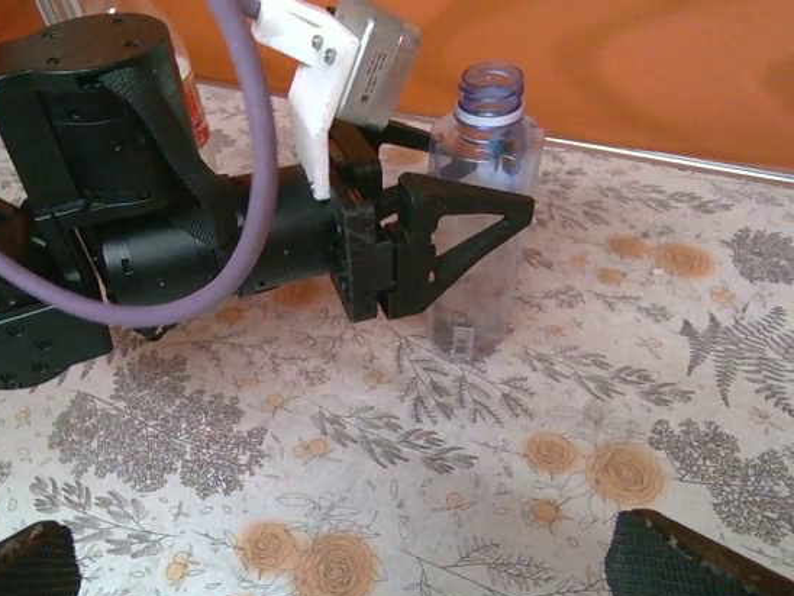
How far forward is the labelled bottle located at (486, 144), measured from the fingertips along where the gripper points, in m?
0.214m along the approach axis.
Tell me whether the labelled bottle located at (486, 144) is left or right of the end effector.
Right, as far as I can tell.
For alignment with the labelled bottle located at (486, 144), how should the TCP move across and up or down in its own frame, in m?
Move the gripper 0.071m right and 0.040m up.
